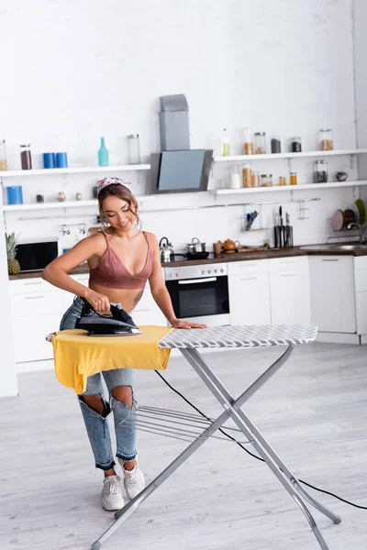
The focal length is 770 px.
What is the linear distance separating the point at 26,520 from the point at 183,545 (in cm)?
80

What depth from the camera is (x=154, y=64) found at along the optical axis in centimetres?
741

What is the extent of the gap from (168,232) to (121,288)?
13.5 ft

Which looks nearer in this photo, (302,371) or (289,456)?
(289,456)

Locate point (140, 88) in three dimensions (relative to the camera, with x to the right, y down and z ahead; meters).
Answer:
(-0.41, -1.81, 7.40)

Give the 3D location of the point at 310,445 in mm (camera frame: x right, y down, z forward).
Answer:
(715, 963, 4309)

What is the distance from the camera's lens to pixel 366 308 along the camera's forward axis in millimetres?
6965

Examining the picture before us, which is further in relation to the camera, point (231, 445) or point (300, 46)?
point (300, 46)

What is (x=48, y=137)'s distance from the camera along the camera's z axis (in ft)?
23.7

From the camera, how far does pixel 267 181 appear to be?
25.6 ft

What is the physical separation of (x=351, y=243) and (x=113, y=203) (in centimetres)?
491

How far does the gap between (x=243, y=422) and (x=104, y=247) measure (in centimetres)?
100

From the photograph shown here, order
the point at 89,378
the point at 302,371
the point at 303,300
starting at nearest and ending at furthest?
the point at 89,378 < the point at 302,371 < the point at 303,300

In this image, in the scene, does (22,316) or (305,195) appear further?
(305,195)

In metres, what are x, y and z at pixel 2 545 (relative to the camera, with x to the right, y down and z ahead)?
(-0.77, 1.15, 3.26)

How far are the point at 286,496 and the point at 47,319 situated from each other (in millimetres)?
3526

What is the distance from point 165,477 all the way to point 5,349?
2.88m

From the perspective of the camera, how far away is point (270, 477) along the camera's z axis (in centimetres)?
387

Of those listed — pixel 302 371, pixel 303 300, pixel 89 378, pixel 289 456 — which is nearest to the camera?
pixel 89 378

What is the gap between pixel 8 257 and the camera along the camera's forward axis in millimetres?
6785

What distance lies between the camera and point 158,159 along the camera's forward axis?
733cm

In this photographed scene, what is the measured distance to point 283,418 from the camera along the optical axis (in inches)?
192

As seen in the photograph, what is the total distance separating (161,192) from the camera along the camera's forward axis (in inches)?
292
